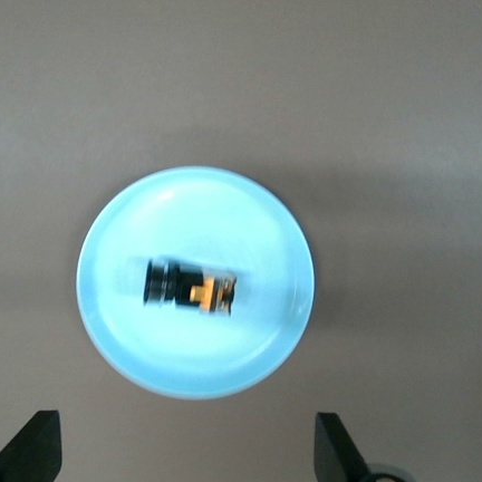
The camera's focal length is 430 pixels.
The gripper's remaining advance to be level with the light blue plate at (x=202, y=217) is 18.1 centimeters.
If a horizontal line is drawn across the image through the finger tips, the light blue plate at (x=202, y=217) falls above it.
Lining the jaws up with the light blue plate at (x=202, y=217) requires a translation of 0.1 centimeters to the right and 9.0 centimeters up.
